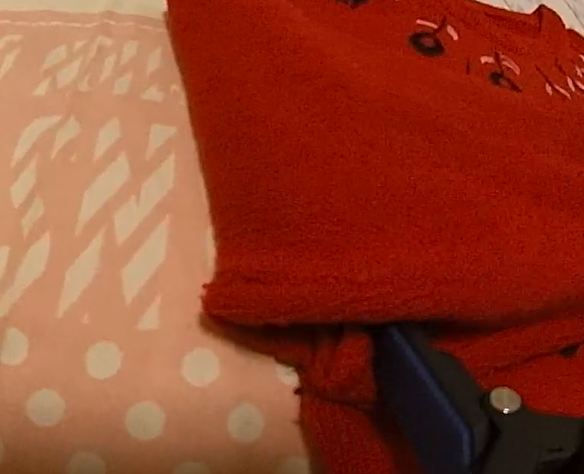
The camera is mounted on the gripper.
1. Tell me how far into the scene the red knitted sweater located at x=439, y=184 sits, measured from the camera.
Approx. 131 millimeters.
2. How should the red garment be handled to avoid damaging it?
Grip it gently without snagging or stretching it.
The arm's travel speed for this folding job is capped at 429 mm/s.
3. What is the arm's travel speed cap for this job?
429 mm/s
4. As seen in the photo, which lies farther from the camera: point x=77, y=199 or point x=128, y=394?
Point x=77, y=199.
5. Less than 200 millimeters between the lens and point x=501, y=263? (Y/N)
Y.
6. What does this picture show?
A blue and black gripper is at the edge of a red garment lying on pink and white patterned fabric.
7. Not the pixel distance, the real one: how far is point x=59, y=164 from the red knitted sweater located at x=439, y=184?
Approx. 119 millimeters.
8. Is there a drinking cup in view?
No, there is no drinking cup in view.
